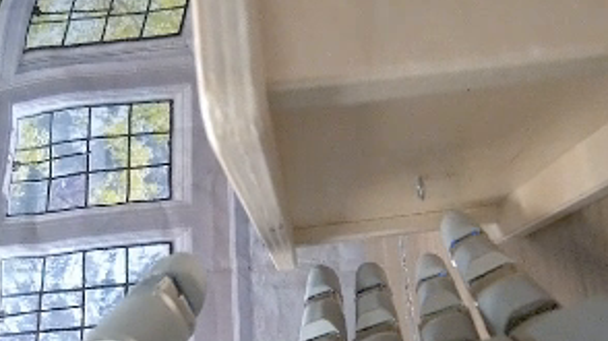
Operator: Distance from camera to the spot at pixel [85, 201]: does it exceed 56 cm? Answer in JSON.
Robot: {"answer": true}
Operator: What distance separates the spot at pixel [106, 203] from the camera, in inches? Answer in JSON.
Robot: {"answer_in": 29.2}
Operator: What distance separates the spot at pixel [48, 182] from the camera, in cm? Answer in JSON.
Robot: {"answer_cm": 76.5}
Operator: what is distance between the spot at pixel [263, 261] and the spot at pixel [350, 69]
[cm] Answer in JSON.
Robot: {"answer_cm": 65.2}
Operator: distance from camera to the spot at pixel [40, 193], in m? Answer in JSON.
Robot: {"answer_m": 0.759}
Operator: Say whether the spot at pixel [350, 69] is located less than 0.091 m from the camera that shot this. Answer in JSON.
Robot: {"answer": true}
